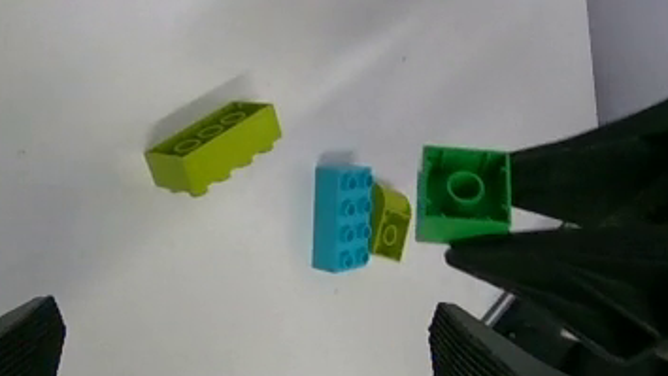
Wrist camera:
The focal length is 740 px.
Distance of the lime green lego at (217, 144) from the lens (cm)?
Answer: 35
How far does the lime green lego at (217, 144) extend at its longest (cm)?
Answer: 7
